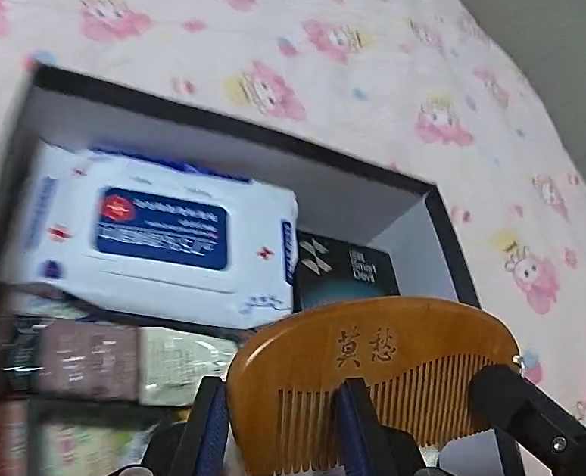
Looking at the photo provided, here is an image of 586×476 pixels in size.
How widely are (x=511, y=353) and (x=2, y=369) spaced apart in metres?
0.207

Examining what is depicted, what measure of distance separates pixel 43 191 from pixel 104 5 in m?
0.286

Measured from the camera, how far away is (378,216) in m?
0.369

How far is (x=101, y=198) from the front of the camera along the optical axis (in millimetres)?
240

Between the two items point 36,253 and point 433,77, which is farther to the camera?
point 433,77

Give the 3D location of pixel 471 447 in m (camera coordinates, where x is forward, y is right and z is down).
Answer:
(0.278, 0.123, 0.141)

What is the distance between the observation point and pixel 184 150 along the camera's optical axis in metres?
0.274

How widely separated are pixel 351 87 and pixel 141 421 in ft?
1.485

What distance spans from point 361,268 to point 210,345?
0.162 meters

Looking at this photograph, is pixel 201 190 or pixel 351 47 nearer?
pixel 201 190

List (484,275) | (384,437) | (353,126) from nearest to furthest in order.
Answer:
(384,437), (484,275), (353,126)

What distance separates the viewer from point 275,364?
0.116m

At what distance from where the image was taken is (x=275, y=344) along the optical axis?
11.7 cm

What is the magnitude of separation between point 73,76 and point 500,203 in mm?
458

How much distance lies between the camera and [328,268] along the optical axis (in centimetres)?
33.3

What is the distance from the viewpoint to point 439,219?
13.64 inches

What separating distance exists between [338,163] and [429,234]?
9.8 centimetres

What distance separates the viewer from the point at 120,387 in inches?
7.63

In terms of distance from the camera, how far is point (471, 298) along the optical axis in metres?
0.307

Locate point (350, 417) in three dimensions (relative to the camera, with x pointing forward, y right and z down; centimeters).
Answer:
(10.0, 1.3, 4.1)

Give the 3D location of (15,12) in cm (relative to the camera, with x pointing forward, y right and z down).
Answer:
(33.1, -24.7, -21.1)

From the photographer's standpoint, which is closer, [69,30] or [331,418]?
[331,418]

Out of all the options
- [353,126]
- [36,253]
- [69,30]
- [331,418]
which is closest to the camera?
[331,418]
